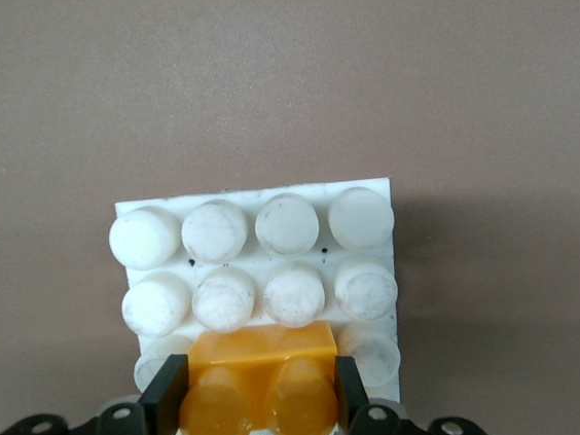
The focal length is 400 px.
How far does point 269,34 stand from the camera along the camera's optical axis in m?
0.178

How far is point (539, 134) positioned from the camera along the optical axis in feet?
0.598

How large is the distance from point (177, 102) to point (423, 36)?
4.49 inches

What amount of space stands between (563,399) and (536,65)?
0.545ft

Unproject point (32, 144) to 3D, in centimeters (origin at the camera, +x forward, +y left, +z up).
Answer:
(18.7, 12.2, 3.5)

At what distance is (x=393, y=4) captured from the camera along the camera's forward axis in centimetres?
17.5

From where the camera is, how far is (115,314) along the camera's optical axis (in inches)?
7.92

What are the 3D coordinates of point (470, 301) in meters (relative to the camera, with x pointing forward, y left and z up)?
(0.195, -0.089, -0.042)

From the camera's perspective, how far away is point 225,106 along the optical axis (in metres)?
0.183

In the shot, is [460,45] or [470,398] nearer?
[460,45]

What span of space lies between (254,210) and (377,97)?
7.6cm

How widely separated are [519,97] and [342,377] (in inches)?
5.72

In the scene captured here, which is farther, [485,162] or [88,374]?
[88,374]

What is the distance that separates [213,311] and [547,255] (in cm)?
16.0

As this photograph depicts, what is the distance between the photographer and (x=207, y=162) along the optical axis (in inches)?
7.39

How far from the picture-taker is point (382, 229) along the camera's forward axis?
0.560 ft

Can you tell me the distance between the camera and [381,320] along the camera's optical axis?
7.43 inches

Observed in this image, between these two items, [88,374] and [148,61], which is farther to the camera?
[88,374]

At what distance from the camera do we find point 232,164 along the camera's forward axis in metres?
0.188

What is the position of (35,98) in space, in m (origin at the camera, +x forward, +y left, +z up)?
(0.184, 0.119, 0.056)

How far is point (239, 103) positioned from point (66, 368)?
164mm
